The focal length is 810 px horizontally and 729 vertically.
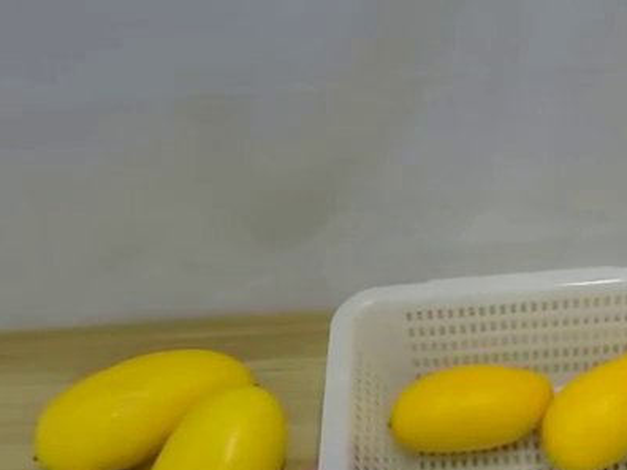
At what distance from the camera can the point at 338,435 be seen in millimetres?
489

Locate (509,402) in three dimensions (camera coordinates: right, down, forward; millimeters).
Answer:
(138, 131, 554)

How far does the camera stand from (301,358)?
26.85 inches

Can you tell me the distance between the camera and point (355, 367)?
0.532 metres

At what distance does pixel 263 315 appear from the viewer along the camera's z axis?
0.692 metres

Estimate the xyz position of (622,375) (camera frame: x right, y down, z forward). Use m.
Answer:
(0.217, 0.110, 0.544)

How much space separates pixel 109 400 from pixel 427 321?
9.23 inches

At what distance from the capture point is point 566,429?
0.522 m

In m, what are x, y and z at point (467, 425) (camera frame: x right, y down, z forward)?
(0.108, 0.147, 0.552)

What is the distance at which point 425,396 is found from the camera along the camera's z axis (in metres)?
0.564

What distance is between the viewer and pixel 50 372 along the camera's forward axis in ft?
2.358

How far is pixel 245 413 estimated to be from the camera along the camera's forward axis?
0.576 meters

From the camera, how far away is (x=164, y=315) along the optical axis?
0.708 metres
